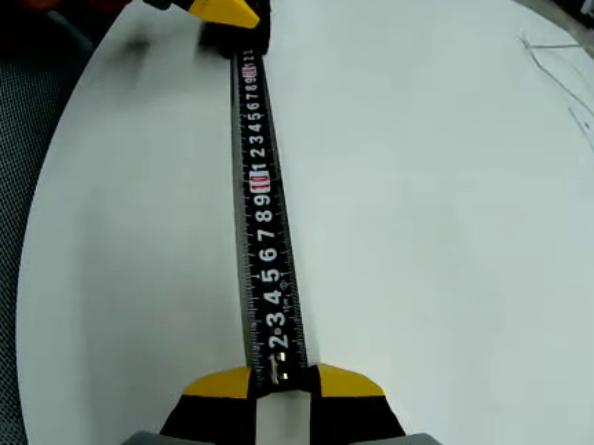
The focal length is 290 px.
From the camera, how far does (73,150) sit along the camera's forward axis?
16.6 cm

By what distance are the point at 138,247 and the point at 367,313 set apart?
0.12 metres

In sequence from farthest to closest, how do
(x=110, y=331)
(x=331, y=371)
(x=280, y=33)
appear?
(x=280, y=33) > (x=110, y=331) > (x=331, y=371)

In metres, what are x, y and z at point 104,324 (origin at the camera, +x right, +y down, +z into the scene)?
(-0.101, 0.054, 0.123)

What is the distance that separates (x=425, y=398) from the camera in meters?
0.11

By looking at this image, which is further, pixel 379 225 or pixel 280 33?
pixel 280 33

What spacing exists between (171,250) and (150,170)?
0.180 feet

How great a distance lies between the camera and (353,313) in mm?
130

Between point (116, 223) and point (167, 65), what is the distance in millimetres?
141

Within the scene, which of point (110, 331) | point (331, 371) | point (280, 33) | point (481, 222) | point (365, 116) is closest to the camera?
point (331, 371)

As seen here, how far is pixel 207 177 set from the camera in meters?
0.16

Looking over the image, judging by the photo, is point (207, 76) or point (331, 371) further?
point (207, 76)

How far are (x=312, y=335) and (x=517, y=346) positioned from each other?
12.2cm

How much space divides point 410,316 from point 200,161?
14.1 cm

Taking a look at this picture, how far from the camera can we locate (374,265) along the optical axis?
0.14 metres

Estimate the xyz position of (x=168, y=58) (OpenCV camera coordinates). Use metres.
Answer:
(-0.107, -0.139, 0.202)

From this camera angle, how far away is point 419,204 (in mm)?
153

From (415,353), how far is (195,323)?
107 millimetres

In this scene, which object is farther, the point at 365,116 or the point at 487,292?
the point at 365,116

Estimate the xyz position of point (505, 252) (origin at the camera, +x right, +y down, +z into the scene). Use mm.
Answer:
(125, 18, 142)

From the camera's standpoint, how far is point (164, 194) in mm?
153

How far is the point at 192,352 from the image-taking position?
122 millimetres

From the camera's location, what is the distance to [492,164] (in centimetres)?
16.5
